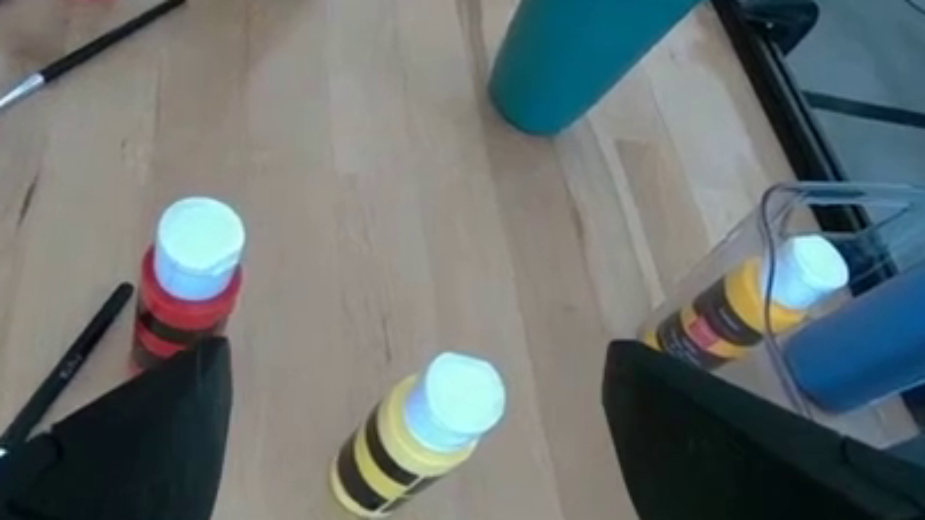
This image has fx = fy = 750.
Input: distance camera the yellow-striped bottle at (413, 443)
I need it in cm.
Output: The camera is separated from the yellow-striped bottle at (413, 443) by 24.0 cm.
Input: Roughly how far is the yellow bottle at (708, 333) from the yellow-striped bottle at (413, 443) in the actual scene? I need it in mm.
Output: The distance of the yellow bottle at (708, 333) from the yellow-striped bottle at (413, 443) is about 182 mm.
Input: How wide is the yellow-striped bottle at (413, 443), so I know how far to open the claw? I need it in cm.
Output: A gripper closing on the yellow-striped bottle at (413, 443) needs an opening of about 3.1 cm.
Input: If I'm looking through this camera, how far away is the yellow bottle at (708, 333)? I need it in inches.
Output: Looking through the camera, the yellow bottle at (708, 333) is about 13.6 in away.
